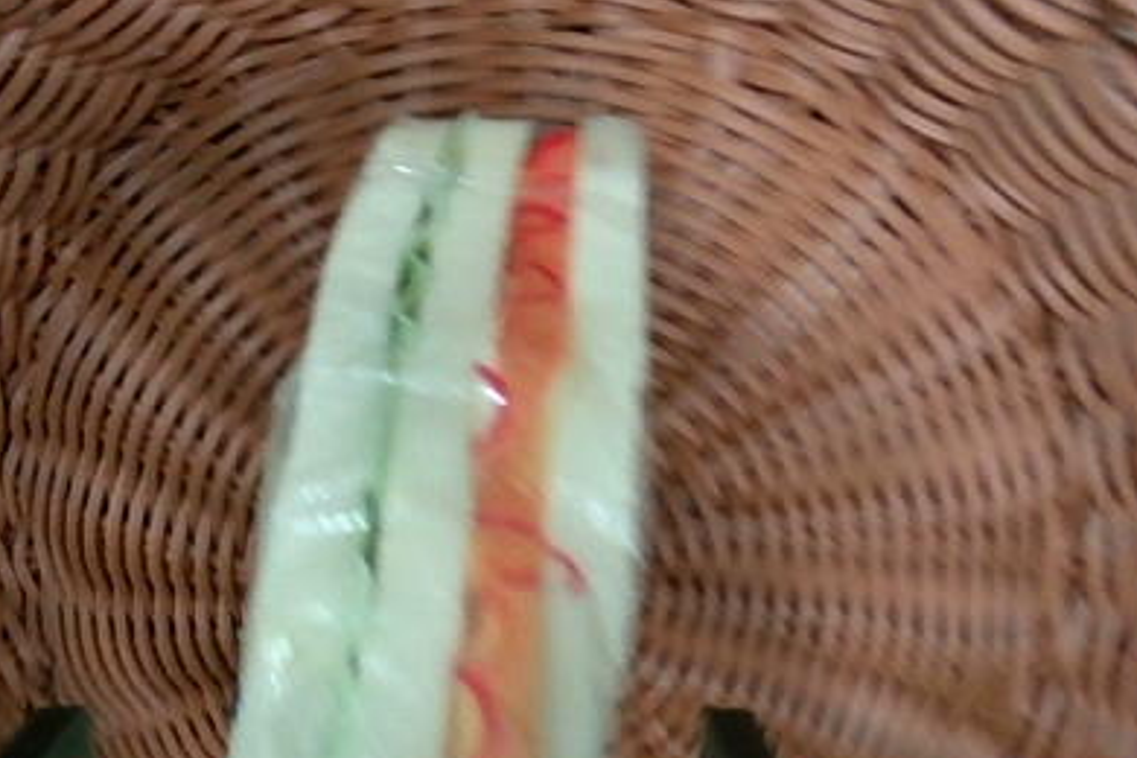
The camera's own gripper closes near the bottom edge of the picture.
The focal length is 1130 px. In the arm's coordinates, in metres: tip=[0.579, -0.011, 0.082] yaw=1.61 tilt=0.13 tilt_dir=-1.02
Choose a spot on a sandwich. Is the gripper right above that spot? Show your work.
Sandwich: pixel (453, 625)
Going straight down, the gripper lands at: (405, 735)
Error right in the picture: about 0.010 m
Error up in the picture: about 0.027 m
Picture right, in the arm's axes = (cos(yaw), sin(yaw)) = (cos(1.61), sin(1.61)) = (-0.039, 0.999)
Picture up, in the arm's axes = (-sin(yaw), cos(yaw)) = (-0.999, -0.039)
Move = error right * picture right + error up * picture up = 0.010 * (-0.039, 0.999) + 0.027 * (-0.999, -0.039) = (-0.027, 0.009) m
New position = tip + move = (0.579, -0.011) + (-0.027, 0.009) = (0.552, -0.002) m
Distance to move = sqrt((-0.027)^2 + 0.009^2) = 0.028 m
Lined up (within 0.02 m)? 0.028 >= 0.02, so no
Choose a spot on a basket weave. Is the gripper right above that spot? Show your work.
Basket weave: pixel (951, 327)
Going straight down, the gripper lands at: (405, 735)
Error right in the picture: about 0.092 m
Error up in the picture: about 0.047 m
Picture right, in the arm's axes = (cos(yaw), sin(yaw)) = (cos(1.61), sin(1.61)) = (-0.039, 0.999)
Picture up, in the arm's axes = (-sin(yaw), cos(yaw)) = (-0.999, -0.039)
Move = error right * picture right + error up * picture up = 0.092 * (-0.039, 0.999) + 0.047 * (-0.999, -0.039) = (-0.051, 0.090) m
New position = tip + move = (0.579, -0.011) + (-0.051, 0.090) = (0.528, 0.079) m
Distance to move = sqrt((-0.051)^2 + 0.090^2) = 0.103 m
Lined up (within 0.02 m)? 0.103 >= 0.02, so no
